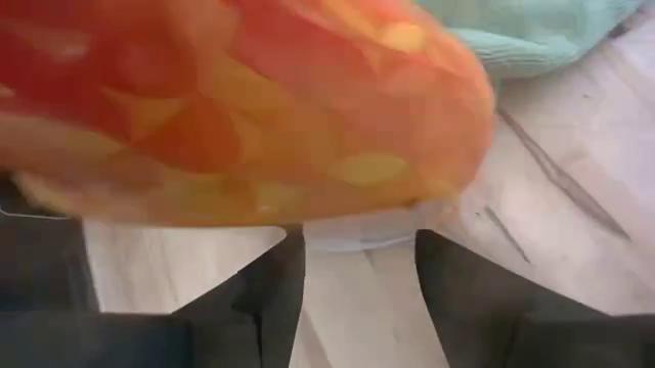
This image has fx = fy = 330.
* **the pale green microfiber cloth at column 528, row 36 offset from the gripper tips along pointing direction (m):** 0.083
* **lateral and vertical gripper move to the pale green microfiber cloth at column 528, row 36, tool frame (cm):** 8.9 to the right, then 6.8 up
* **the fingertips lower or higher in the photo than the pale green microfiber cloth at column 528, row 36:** lower
